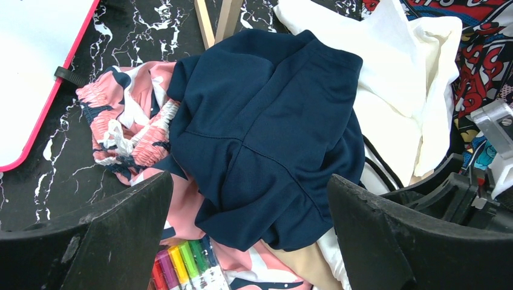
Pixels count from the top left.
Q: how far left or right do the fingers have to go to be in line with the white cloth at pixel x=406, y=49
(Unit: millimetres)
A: Right: 221 millimeters.
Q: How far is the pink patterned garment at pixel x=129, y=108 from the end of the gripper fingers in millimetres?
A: 208 millimeters.
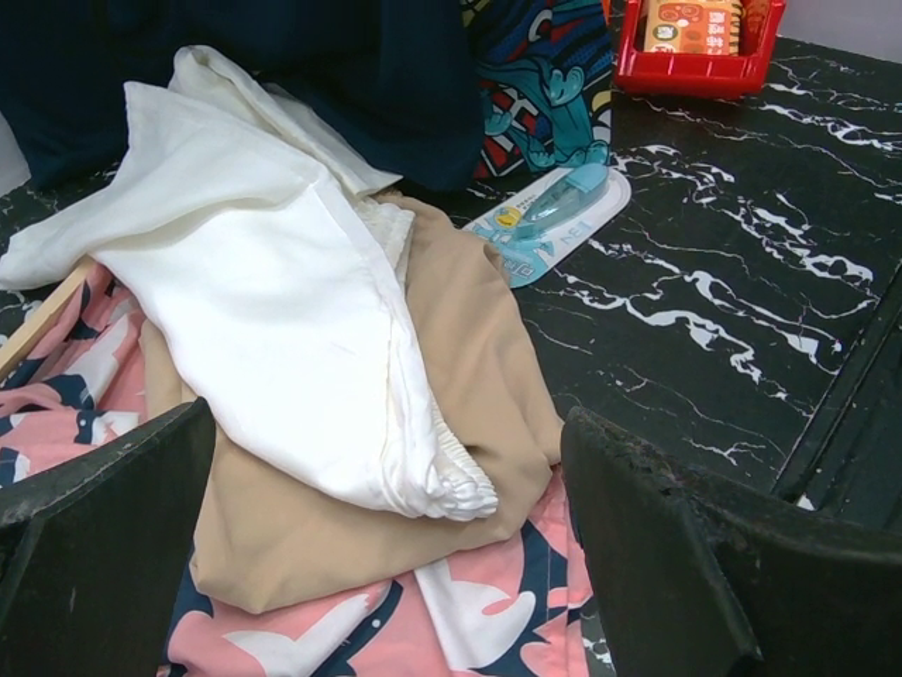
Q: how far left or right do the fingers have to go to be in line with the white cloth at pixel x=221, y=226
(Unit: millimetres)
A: Left: 120 millimeters.
